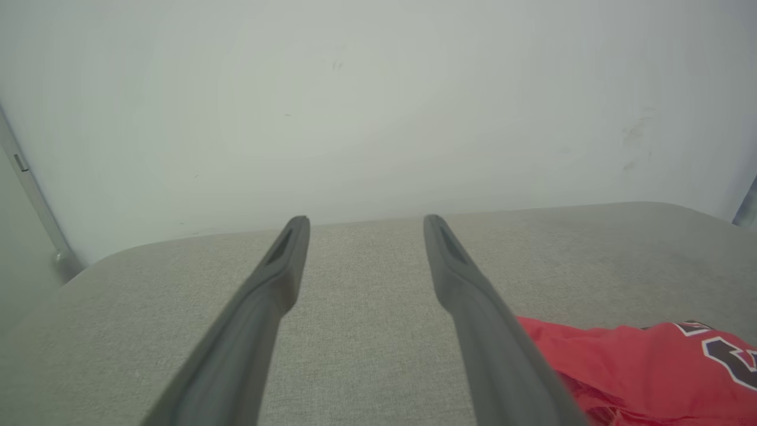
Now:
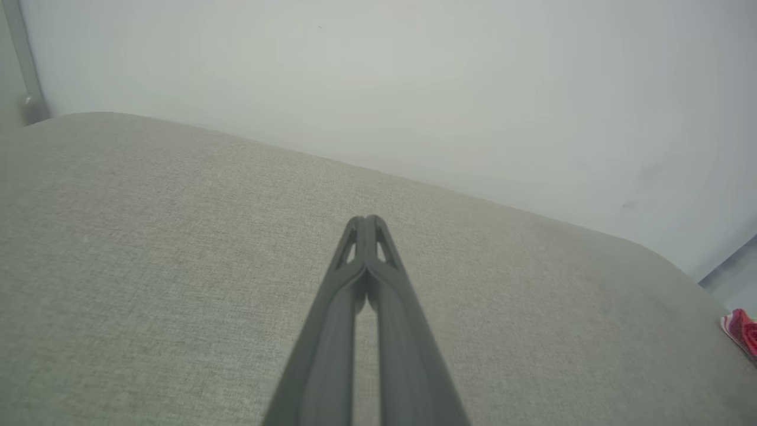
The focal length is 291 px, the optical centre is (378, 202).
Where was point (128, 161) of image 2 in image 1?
[156, 291]
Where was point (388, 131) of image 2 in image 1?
[376, 179]
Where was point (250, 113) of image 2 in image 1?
[250, 205]
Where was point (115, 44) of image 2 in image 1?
[121, 186]
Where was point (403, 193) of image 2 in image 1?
[402, 236]
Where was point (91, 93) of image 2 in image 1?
[111, 233]
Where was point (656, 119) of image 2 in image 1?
[618, 81]
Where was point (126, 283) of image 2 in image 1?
hidden
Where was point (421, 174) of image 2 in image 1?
[420, 206]
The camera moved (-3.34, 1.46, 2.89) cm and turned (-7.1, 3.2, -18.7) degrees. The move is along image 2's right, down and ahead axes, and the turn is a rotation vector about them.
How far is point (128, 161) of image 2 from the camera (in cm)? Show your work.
Match in image 1: (156, 291)
Lens distortion: too large to triangulate
Depth: about 29.6 cm
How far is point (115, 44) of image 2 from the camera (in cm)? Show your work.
Match in image 1: (121, 186)
Lens distortion: too large to triangulate
Depth: about 52.6 cm
